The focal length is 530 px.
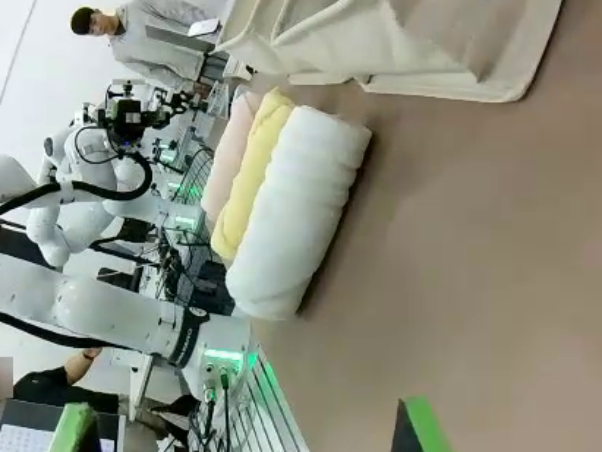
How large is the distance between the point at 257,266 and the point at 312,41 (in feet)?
0.701

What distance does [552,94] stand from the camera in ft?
0.993

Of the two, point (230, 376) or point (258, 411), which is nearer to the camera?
point (258, 411)

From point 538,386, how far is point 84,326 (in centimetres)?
86.2

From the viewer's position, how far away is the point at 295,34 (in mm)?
426

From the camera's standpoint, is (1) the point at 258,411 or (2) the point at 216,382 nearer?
(1) the point at 258,411

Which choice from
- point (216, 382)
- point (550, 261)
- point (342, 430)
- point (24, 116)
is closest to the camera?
point (550, 261)

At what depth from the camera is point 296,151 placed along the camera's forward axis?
0.495 meters

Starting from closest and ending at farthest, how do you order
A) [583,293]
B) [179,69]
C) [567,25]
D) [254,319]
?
[583,293], [567,25], [254,319], [179,69]

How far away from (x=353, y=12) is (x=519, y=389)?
0.777 ft

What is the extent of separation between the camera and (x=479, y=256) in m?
0.323

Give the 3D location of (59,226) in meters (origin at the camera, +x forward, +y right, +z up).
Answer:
(1.931, -0.940, 0.013)

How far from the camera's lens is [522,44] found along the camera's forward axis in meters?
0.320

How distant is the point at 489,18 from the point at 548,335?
0.199 meters

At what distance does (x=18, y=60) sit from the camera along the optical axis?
4128mm

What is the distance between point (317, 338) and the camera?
490mm

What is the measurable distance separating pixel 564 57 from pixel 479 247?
0.136m

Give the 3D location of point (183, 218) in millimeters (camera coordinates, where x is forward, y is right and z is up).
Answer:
(2107, -470, 33)

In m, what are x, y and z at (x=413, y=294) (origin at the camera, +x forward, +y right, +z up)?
(0.376, 0.082, -0.049)

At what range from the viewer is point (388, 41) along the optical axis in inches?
13.11

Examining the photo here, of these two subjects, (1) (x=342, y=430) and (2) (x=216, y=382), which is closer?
(1) (x=342, y=430)

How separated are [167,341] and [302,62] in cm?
62.6

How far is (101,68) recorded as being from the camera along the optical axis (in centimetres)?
441.3
